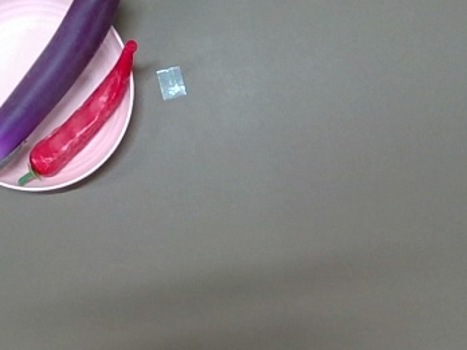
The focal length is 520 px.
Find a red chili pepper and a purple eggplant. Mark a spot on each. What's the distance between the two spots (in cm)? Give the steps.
Red chili pepper: at (65, 144), depth ≈ 50.4 cm
Purple eggplant: at (87, 20), depth ≈ 45.9 cm
Gap across the image ≈ 10.7 cm
Depth gap = 50.4 − 45.9 = 4.5 cm
Total distance = √(gap across the image² + depth gap²) = √(10.7² + 4.5²) = 11.6 cm
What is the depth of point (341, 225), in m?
0.544
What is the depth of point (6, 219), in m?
0.538
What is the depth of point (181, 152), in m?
0.534
